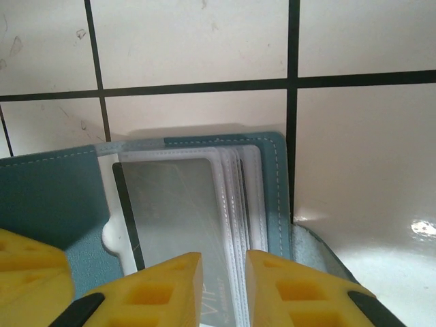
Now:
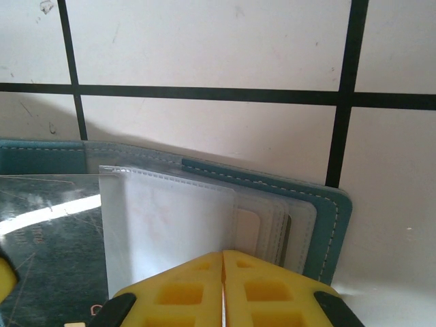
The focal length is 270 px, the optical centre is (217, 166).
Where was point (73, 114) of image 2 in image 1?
[99, 113]
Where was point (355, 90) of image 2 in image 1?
[298, 76]
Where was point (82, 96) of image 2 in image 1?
[105, 98]
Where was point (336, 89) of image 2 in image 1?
[285, 76]
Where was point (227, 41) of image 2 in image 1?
[207, 48]
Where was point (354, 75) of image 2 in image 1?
[296, 65]
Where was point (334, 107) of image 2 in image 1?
[285, 90]
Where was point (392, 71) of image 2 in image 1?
[322, 60]
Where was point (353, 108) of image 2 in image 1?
[298, 89]
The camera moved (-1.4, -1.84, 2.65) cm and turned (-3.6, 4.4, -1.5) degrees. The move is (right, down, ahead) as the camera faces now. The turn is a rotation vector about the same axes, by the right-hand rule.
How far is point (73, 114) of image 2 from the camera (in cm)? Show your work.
Same point in image 1: (99, 113)
Lens distortion: small
With the camera's turn undone = (99, 113) rotated by (3.6, -4.4, 1.5) degrees = (73, 89)
Disparity in y = 89 − 114 = -25 px
Pixels from centre = 89 − 166 = -77 px
Depth = (focal length × move down − pixels from centre × move ahead) / disparity = (270 × (-1.84) − (-77) × 2.65) / (-25) = (-496.8 − (-204.05)) / (-25) = -292.75 / (-25) = 11.7 cm
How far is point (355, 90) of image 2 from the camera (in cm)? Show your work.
Same point in image 1: (298, 76)
Lens distortion: small
With the camera's turn undone = (298, 76) rotated by (3.6, -4.4, 1.5) degrees = (280, 61)
Disparity in x = 280 − 355 = -75 px
Pixels from centre = 280 − 217 = 63 px
Depth = (focal length × move right − pixels from centre × move ahead) / disparity = (270 × (-1.4) − 63 × 2.65) / (-75) = (-378 − 166.95) / (-75) = -544.95 / (-75) = 7.3 cm
